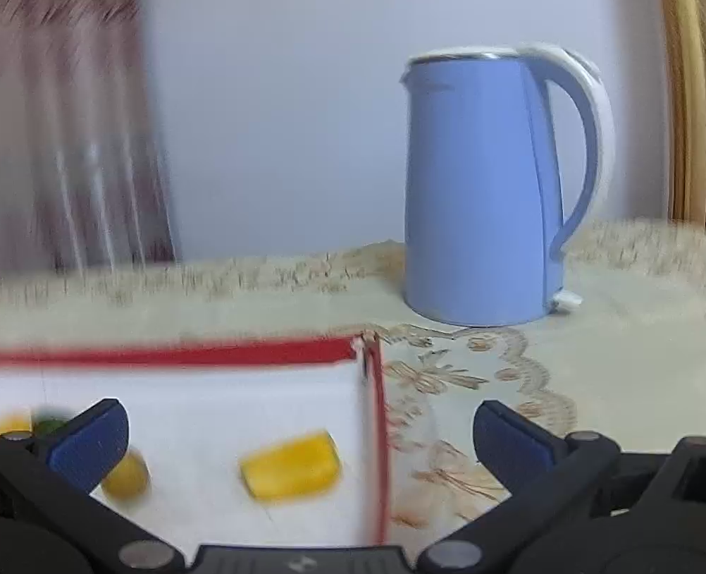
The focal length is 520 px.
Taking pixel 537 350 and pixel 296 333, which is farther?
pixel 296 333

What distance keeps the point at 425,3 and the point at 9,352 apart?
100.1 centimetres

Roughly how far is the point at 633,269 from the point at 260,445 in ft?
1.475

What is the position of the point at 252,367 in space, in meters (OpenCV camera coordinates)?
(-0.068, 0.055, 0.351)

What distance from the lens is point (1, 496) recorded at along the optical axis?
71 mm

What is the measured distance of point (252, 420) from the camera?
318mm

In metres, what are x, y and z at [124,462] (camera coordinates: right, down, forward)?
(-0.115, 0.091, 0.241)

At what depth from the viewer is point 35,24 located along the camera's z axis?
0.993 metres

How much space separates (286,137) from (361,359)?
3.219ft

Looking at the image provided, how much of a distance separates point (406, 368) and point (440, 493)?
0.450 feet

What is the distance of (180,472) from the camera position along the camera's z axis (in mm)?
271

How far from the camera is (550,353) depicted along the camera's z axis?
37.9 cm

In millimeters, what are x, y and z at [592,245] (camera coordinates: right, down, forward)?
(306, -51, 620)

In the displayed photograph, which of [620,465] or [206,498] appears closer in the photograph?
[620,465]

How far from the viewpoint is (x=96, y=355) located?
351 mm

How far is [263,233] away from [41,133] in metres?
0.621

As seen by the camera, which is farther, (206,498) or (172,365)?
(172,365)

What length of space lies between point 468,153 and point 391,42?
0.769 m

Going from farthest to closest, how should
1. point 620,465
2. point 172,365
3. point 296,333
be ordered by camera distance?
1. point 296,333
2. point 172,365
3. point 620,465

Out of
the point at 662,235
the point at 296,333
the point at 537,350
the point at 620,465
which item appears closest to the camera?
the point at 620,465

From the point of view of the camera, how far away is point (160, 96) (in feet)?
4.223

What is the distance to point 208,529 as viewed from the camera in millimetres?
231

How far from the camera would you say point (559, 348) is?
38.4 centimetres
